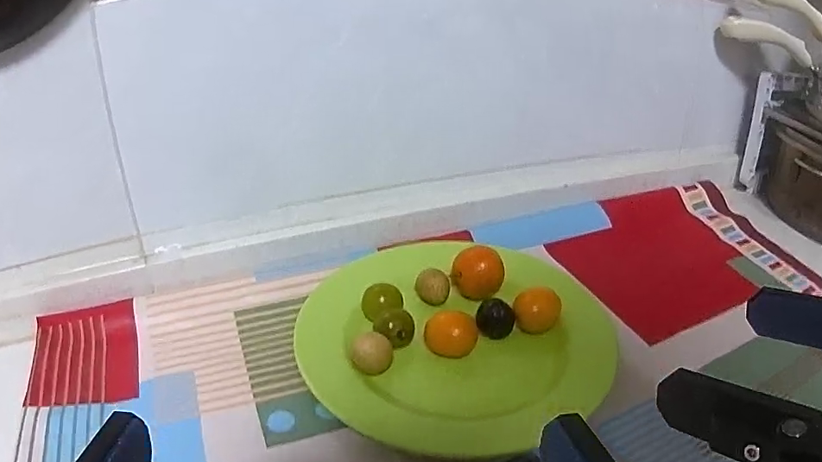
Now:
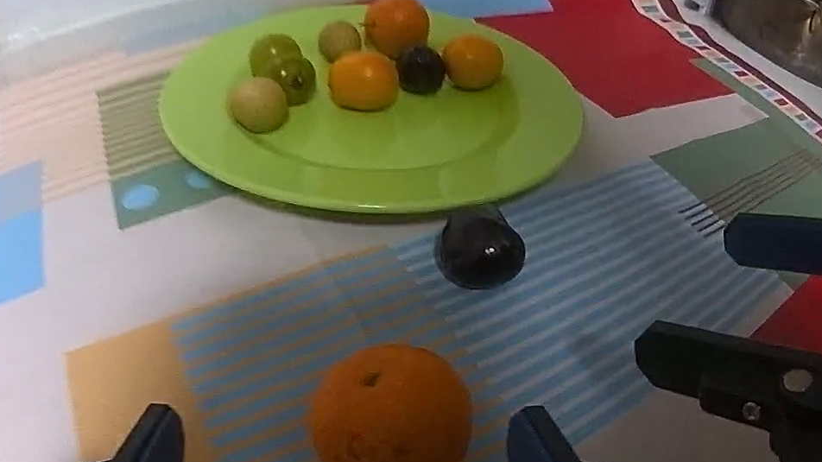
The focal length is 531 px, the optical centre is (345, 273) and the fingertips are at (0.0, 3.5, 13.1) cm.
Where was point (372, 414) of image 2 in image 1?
out of view
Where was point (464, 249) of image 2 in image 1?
out of view
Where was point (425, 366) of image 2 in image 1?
out of view
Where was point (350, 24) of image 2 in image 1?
[441, 271]
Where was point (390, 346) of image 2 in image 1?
out of view
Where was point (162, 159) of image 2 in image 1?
[295, 388]
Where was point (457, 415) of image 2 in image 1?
out of view
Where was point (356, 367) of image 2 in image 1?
out of view
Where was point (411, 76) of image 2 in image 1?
[488, 325]
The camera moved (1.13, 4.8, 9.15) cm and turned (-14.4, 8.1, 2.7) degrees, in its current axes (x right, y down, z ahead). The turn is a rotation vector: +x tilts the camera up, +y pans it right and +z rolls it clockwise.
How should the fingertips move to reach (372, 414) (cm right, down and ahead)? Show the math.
In image 1: out of view, so can't triangulate
Depth ≈ 12.1 cm
Right of the camera = (x - centre x) × depth / focal length = (372 - 345) × 12.1 / 531 = 0.6 cm
Down from the camera = (y - centre y) × depth / focal length = (414 - 273) × 12.1 / 531 = 3.2 cm
From the fingertips = (right, down, depth) - fingertips = (0.6, 3.2, 12.1) - (0.0, 3.5, 13.1) = (0.6, -0.3, -1.0) cm
Would the fingertips close on that exact spot? yes
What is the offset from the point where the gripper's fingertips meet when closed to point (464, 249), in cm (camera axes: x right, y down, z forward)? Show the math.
In image 1: out of view, so can't triangulate
Depth ≈ 17.8 cm
Right of the camera = (x - centre x) × depth / focal length = (464 - 345) × 17.8 / 531 = 4.0 cm
Down from the camera = (y - centre y) × depth / focal length = (249 - 273) × 17.8 / 531 = -0.8 cm
From the fingertips = (right, down, depth) - fingertips = (4.0, -0.8, 17.8) - (0.0, 3.5, 13.1) = (4.0, -4.3, 4.7) cm
Would the fingertips close on that exact spot? no
